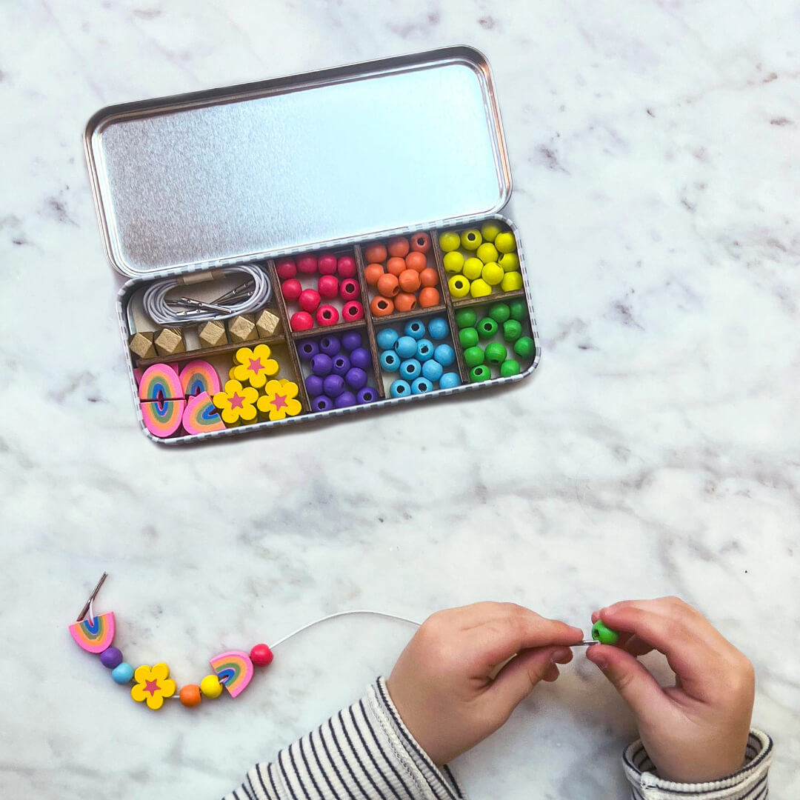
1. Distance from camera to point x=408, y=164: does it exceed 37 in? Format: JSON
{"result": false}
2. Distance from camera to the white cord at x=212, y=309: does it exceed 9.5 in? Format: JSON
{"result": true}
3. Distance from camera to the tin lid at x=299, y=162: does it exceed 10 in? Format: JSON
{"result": true}
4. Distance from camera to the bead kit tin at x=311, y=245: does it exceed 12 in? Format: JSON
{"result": true}
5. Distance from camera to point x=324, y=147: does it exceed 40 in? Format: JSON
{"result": false}
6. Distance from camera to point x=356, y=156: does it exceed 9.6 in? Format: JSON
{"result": true}
